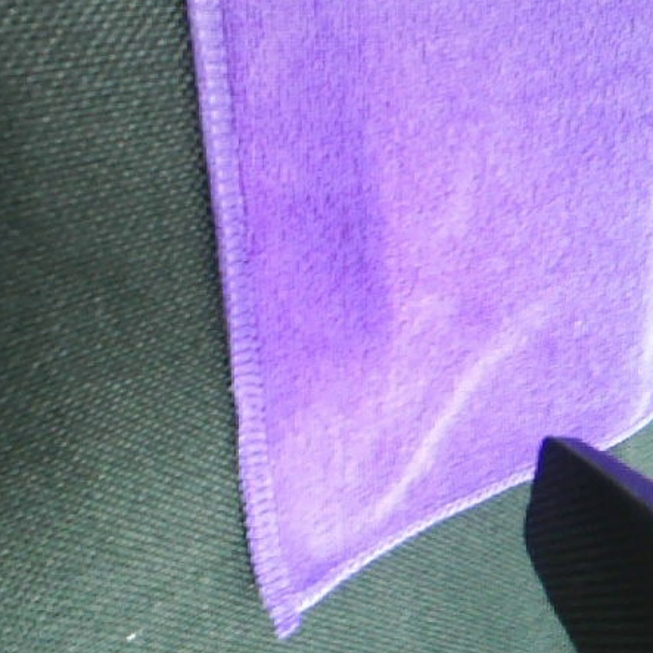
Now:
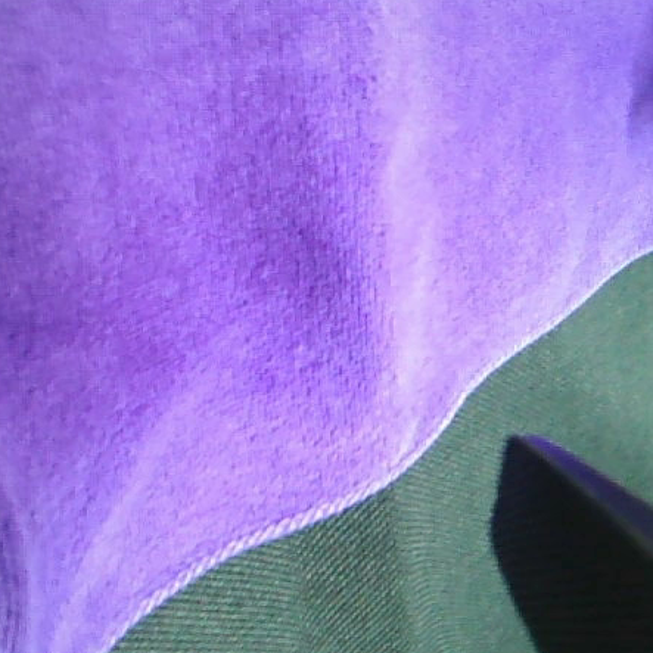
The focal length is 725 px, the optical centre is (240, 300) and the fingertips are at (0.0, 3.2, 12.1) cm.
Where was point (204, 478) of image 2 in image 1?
[497, 418]
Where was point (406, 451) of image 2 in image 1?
[639, 416]
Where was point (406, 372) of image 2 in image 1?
[648, 351]
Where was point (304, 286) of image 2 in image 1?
[591, 274]
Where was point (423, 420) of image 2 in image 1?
out of view
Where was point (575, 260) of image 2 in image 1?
out of view
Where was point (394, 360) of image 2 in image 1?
[643, 338]
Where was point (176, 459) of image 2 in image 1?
[478, 398]
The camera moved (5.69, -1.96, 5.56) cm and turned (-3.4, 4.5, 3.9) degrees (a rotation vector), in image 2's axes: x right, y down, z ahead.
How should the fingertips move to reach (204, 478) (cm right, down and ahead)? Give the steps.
In image 1: (497, 418)
Lens distortion: small
Without the rotation = (497, 418) rotated by (3.4, -4.5, -3.9) degrees = (439, 357)
Disparity in x = 439 − 204 = 235 px
Pixels from centre = 439 − 240 = 199 px
Depth = (focal length × move right − pixels from centre × move ahead) / disparity = (725 × 5.69 − 199 × 5.56) / 235 = (4125.25 − 1106.44) / 235 = 3018.81 / 235 = 12.8 cm
Right of the camera = (x − centre x) × depth / focal length = (204 − 240) × 12.8 / 725 = -0.6 cm
Down from the camera = (y − centre y) × depth / focal length = (478 − 300) × 12.8 / 725 = 3.1 cm
Offset = (right, down, depth) − fingertips = (-0.6, 3.1, 12.8) − (0.0, 3.2, 12.1) = (-0.6, -0.1, 0.7) cm
Between the fingers? maybe
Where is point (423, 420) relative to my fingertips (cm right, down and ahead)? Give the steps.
In image 1: out of view, so can't triangulate
Estimated depth ≈ 16.2 cm
Right of the camera = (x − centre x) × depth / focal length = (423 − 240) × 16.2 / 725 = 4.1 cm
Down from the camera = (y − centre y) × depth / focal length = (420 − 300) × 16.2 / 725 = 2.7 cm
Offset = (right, down, depth) − fingertips = (4.1, 2.7, 16.2) − (0.0, 3.2, 12.1) = (4.1, -0.5, 4.1) cm
Between the fingers? no
